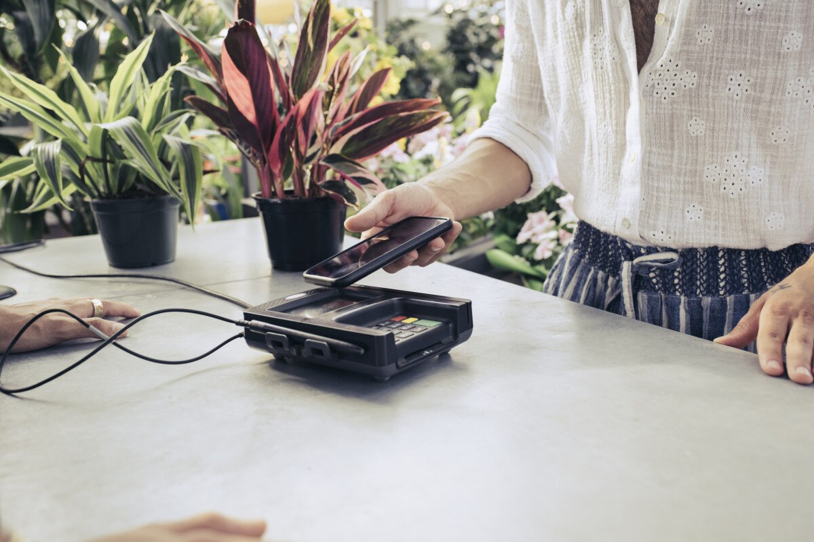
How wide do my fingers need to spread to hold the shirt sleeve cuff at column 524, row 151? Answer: approx. 0.3 ft
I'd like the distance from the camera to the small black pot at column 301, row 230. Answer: approx. 4.2 ft
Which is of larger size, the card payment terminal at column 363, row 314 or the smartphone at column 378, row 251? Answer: the card payment terminal
